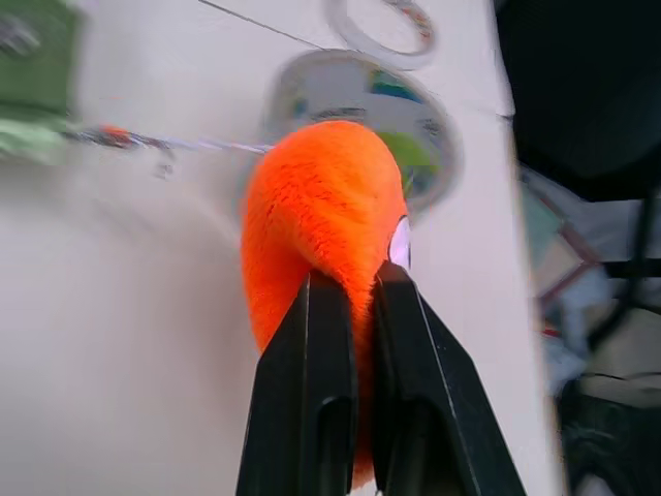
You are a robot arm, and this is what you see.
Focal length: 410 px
Q1. I want the depth gap: how far behind the spot at (272, 392) is the spot at (316, 150)? Report lengths in cm. Tell me briefly.
A1. It's 3.0 cm farther away.

Q2. what depth is the spot at (380, 476) at
Report lengths in cm. Tell me briefly.
A2. It's 6.8 cm away.

Q3. Check whether the distance from the camera to the orange pompom at (319, 222) exceeds 5 cm.
A3. yes

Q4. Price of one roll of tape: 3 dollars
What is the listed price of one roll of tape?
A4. 3 dollars

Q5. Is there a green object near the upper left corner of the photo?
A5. Yes, there is.

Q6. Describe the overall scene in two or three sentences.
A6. A black gripper holds a soft, bright orange item above a white surface. Behind it are a round object with a colorful label, a ring-shaped object and something green at the left. The right side shows a dark object and a blurry, cluttered area beyond the edge of the surface.

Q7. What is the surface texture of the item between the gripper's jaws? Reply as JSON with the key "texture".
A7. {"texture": "fuzzy"}

